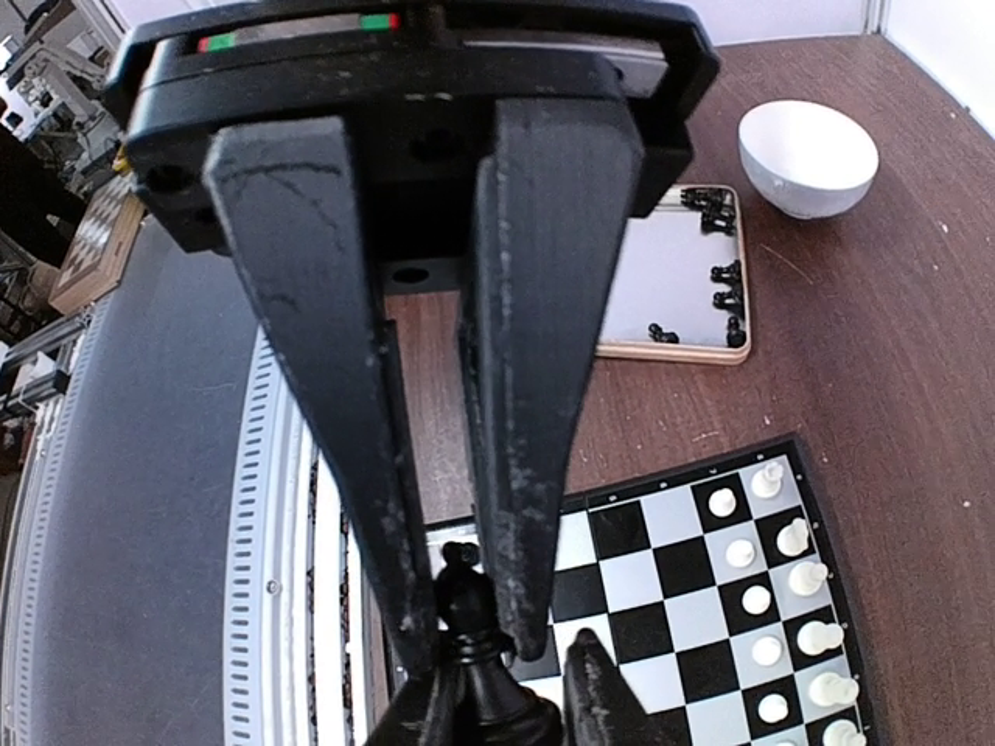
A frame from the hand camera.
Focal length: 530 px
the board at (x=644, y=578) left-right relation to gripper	right
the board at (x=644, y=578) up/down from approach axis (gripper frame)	down by 0.13 meters
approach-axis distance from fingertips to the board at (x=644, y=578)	0.15 meters
